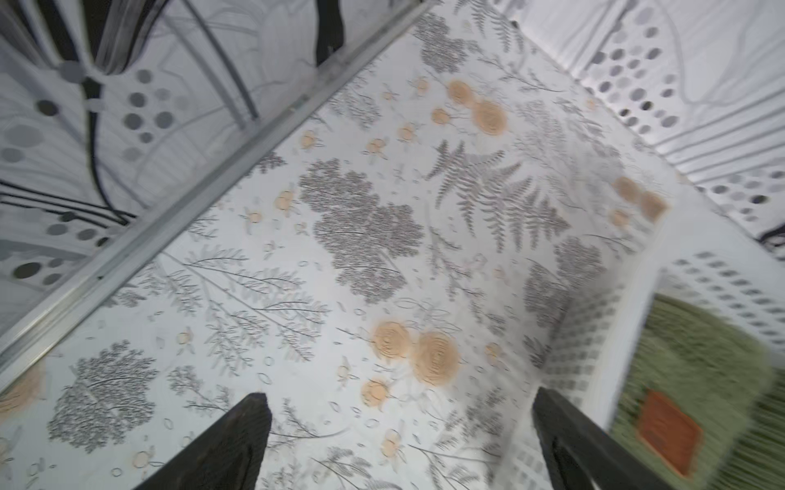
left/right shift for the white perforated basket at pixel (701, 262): Right by 22.4 cm.
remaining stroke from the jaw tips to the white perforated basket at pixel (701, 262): 11.4 cm.
